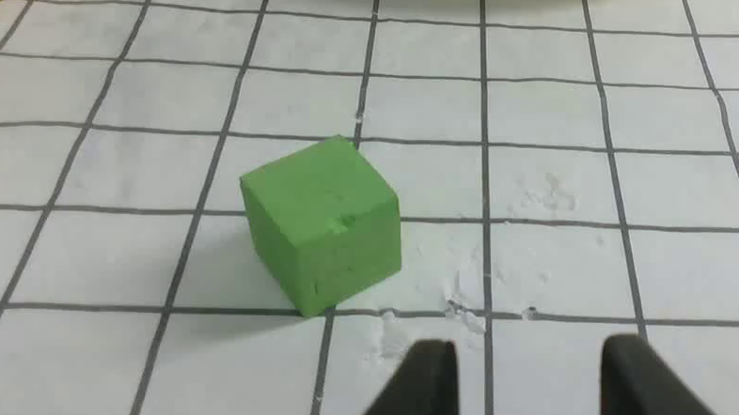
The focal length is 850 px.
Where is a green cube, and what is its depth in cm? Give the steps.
Position in the image: (322, 206)
Opposite edges: (290, 155), (361, 290)
Size in the image = √((361 − 290)² + (290 − 155)²) = 153 px
Physical size ≈ 4.7 cm
Depth = focal length × physical size / size in the image = 850 × 4.7 / 153 = 26.1 cm
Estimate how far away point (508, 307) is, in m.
0.266
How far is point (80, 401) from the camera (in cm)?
23.6
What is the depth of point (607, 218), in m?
0.295
